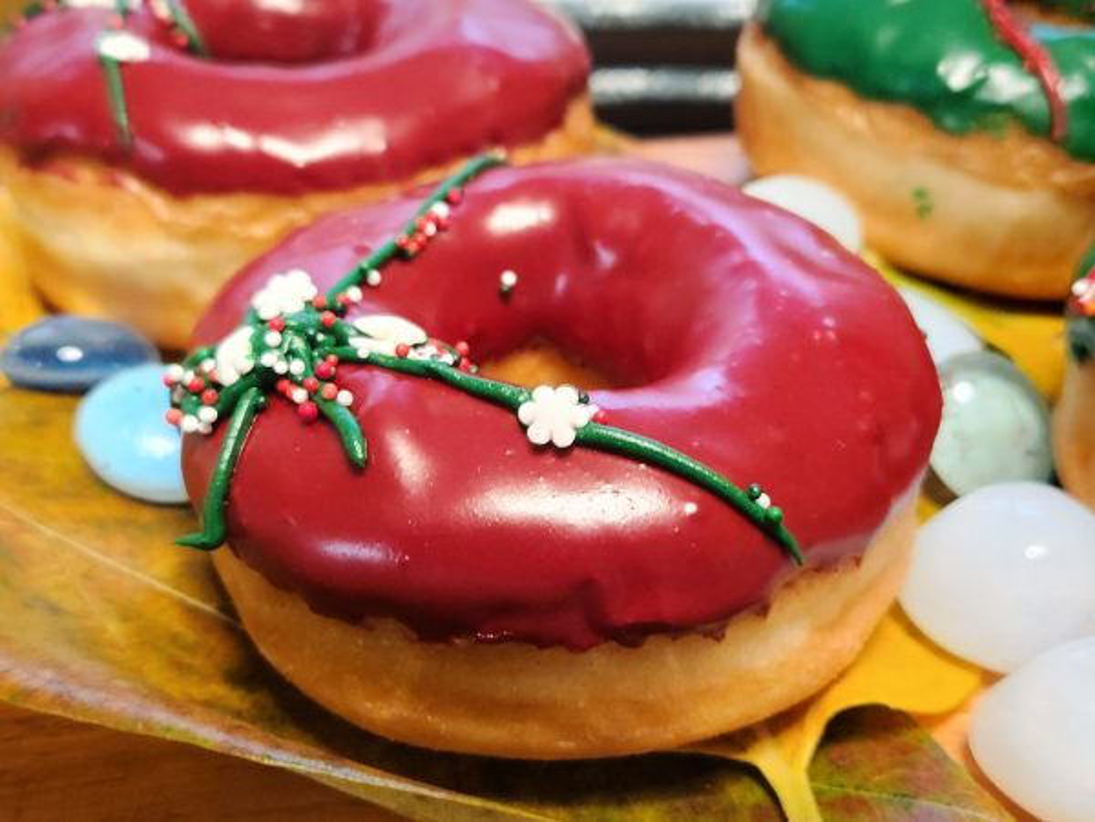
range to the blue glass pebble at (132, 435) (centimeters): 25.9
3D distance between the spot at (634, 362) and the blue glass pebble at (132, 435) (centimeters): 6.7
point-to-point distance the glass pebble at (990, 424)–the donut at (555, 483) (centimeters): 7.8
